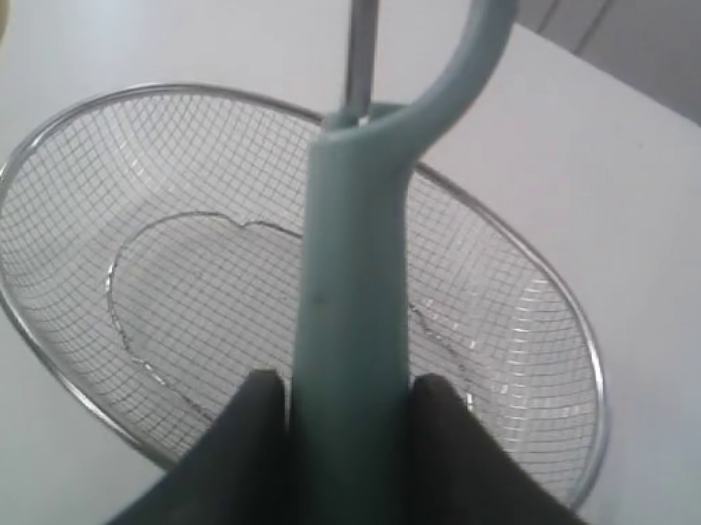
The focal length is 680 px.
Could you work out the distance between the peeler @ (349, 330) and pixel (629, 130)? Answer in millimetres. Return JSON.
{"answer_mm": 536}
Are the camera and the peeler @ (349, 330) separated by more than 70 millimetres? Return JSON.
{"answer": true}
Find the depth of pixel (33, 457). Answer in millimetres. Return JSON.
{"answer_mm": 309}
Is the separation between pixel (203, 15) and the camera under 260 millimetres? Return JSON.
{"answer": false}
